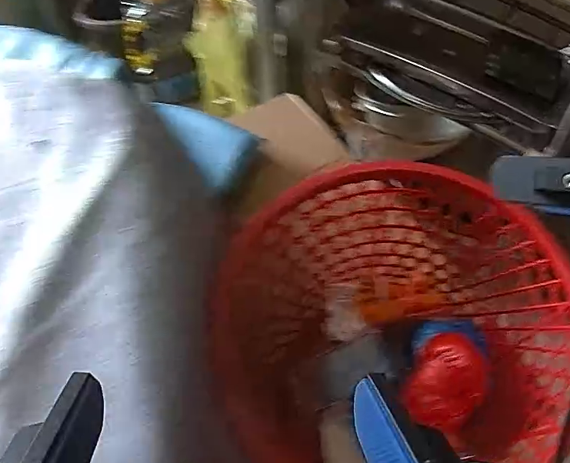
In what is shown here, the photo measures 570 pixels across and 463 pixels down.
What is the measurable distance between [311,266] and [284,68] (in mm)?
345

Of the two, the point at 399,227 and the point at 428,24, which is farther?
the point at 428,24

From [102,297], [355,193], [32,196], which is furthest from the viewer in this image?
[355,193]

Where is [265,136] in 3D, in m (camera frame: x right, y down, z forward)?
(-0.020, -0.106, 0.522)

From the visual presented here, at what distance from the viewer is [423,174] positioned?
326 mm

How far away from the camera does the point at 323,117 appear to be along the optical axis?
67.6 cm

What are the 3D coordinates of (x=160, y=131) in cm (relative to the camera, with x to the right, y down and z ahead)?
(-7.4, -6.1, 27.5)

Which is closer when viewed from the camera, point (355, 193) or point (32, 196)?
point (32, 196)

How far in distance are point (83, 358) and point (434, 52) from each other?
0.565 metres

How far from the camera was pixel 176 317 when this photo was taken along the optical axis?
0.686 feet

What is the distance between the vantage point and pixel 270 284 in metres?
0.321

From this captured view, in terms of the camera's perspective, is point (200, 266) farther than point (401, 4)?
No

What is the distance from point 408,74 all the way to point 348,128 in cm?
14.0

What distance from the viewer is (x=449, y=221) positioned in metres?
0.344

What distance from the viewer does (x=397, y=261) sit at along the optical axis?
1.252ft

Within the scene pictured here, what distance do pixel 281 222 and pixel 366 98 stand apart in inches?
15.74

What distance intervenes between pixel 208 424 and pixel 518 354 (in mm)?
242

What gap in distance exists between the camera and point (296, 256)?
13.35 inches

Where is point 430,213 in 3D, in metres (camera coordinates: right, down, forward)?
(0.110, -0.014, 0.347)

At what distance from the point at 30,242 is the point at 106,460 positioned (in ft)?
0.413

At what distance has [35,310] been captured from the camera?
20.1 centimetres

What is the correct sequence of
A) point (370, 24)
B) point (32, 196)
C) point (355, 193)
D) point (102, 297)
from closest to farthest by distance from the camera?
point (102, 297)
point (32, 196)
point (355, 193)
point (370, 24)

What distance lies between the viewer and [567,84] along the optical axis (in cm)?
50.2
